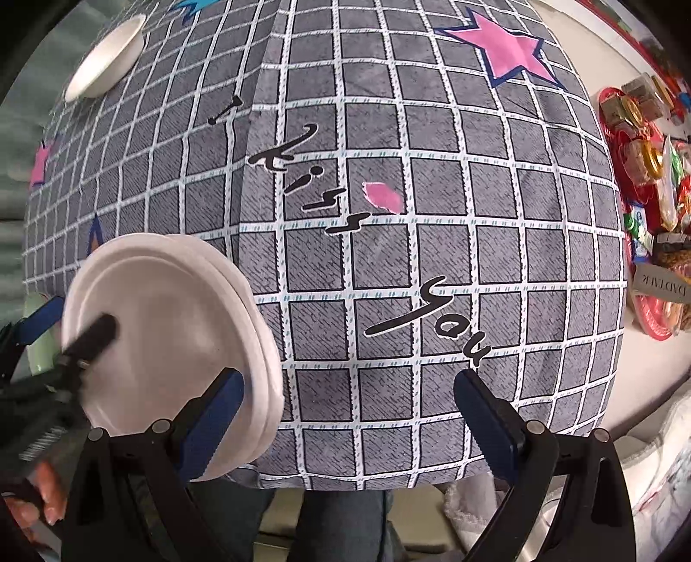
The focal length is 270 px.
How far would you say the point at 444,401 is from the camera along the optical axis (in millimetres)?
150

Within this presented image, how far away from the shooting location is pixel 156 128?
0.140 metres

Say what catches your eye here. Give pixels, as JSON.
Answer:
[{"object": "white bowl", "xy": [107, 56]}]

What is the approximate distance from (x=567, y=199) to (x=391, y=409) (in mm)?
190

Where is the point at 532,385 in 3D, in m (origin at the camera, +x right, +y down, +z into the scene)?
(0.131, 0.068, 0.146)

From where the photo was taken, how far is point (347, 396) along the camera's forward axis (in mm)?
153

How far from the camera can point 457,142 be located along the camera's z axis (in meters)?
0.138

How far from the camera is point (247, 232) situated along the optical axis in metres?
0.144

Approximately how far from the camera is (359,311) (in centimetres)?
14.9

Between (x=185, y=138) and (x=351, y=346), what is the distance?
18.3cm

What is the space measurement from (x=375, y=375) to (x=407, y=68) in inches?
8.11

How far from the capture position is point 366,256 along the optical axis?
146mm

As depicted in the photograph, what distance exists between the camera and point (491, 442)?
0.222ft

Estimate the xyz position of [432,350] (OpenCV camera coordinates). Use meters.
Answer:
(0.051, 0.036, 0.149)

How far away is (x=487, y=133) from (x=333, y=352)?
17.4cm
